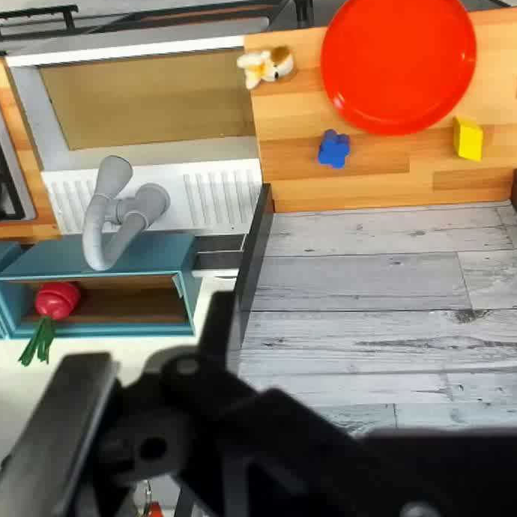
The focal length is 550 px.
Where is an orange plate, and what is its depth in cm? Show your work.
Location: (398, 55)
Edge pixels: (321, 56), (475, 56)
Apparent size = 475 - 321 = 154 px
Actual size ≈ 17.8 cm
Distance = focal length * actual size / apparent size = 550 * 17.8 / 154 = 63.6 cm
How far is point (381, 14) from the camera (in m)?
0.639
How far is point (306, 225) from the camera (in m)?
0.747
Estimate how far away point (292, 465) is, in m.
0.081
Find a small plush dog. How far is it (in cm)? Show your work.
Location: (264, 64)
Edge pixels: (244, 72), (292, 55)
Apparent size = sqrt((292 - 244)^2 + (72 - 55)^2) = 51 px
Actual size ≈ 6.3 cm
Distance = focal length * actual size / apparent size = 550 * 6.3 / 51 = 67.9 cm
